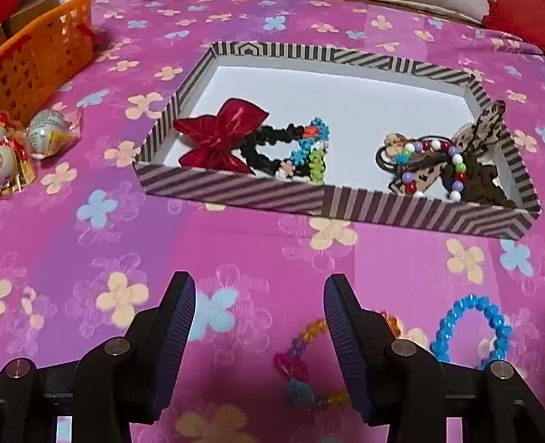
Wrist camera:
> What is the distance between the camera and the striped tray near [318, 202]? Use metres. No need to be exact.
It's about 0.24 m away.
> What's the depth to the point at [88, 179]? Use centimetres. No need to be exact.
Looks like 28 cm.
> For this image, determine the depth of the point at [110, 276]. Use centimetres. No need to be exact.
Approximately 22 cm.
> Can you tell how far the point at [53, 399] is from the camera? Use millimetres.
63 mm from the camera.
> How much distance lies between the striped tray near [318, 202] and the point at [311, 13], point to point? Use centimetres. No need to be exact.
The distance is about 49 cm.
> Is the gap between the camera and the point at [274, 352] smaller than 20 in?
yes
